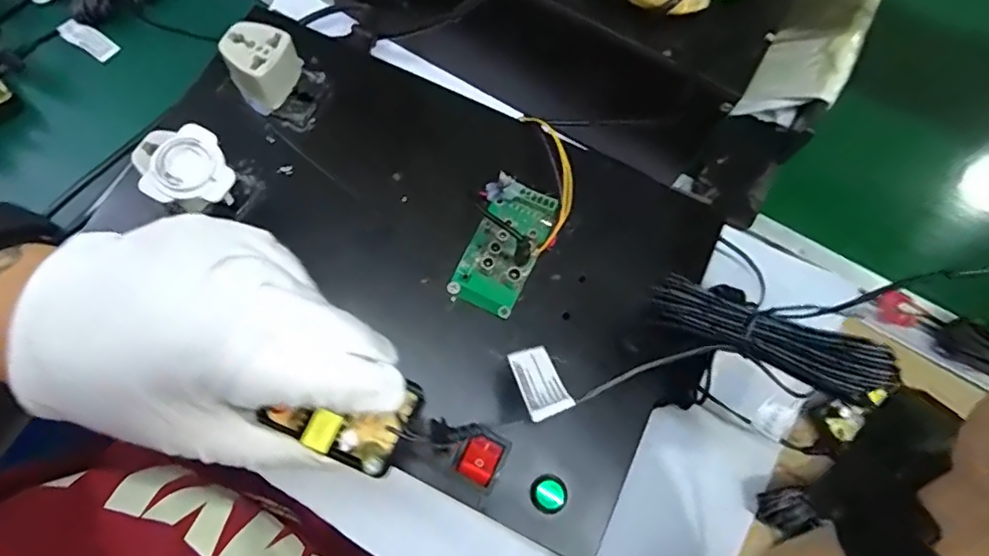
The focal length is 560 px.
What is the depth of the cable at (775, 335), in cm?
22.1
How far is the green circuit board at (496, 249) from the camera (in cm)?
33.0
